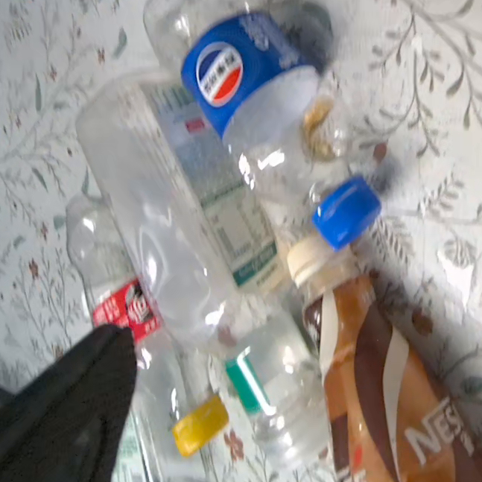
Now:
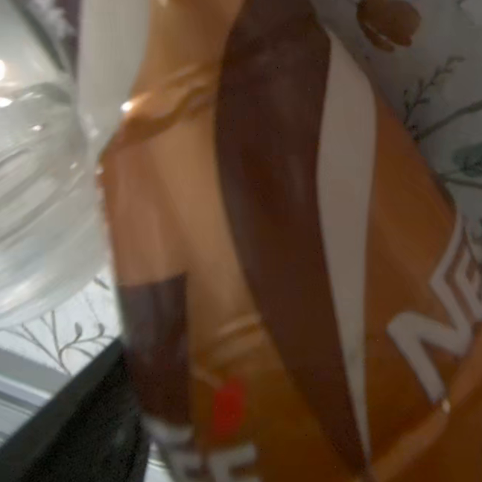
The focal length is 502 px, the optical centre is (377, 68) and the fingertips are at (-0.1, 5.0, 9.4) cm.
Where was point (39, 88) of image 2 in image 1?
[302, 363]
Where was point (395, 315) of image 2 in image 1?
[406, 428]
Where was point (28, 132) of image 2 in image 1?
[298, 385]
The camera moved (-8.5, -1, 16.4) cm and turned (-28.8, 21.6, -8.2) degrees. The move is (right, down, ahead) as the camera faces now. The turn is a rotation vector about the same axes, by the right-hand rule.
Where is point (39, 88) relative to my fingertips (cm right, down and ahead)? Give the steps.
In image 1: (302, 363)
Lens distortion: small
Without the rotation = (302, 363) rotated by (28.8, -21.6, 8.2) degrees = (86, 73)
Parallax in x = 86 - 39 = 47 px
Pixels from centre = 86 - 377 = -291 px
Depth = (focal length * move right - pixels from centre * move ahead) / parallax = (502 * (-8.5) - (-291) * 16.4) / 47 = (-4267 - (-4772.4)) / 47 = 505.4 / 47 = 10.8 cm
Right of the camera = (x - centre x) * depth / focal length = (39 - 377) * 10.8 / 502 = -7.3 cm
Down from the camera = (y - centre y) * depth / focal length = (88 - 68) * 10.8 / 502 = 0.4 cm
From the fingertips = (right, down, depth) - fingertips = (-7.3, 0.4, 10.8) - (-0.1, 5.0, 9.4) = (-7.2, -4.6, 1.4) cm
Between the fingers? no
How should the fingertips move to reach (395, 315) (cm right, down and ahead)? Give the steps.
In image 1: (406, 428)
Lens distortion: small
Without the rotation = (406, 428) rotated by (28.8, -21.6, 8.2) degrees = (191, 125)
Parallax in x = 191 - 395 = -204 px
Pixels from centre = 191 - 377 = -186 px
Depth = (focal length * move right - pixels from centre * move ahead) / parallax = (502 * (-8.5) - (-186) * 16.4) / (-204) = (-4267 - (-3050.4)) / (-204) = -1216.6 / (-204) = 6.0 cm
Right of the camera = (x - centre x) * depth / focal length = (395 - 377) * 6.0 / 502 = 0.2 cm
Down from the camera = (y - centre y) * depth / focal length = (315 - 68) * 6.0 / 502 = 3.0 cm
From the fingertips = (right, down, depth) - fingertips = (0.2, 3.0, 6.0) - (-0.1, 5.0, 9.4) = (0.3, -2.0, -3.4) cm
Between the fingers? no
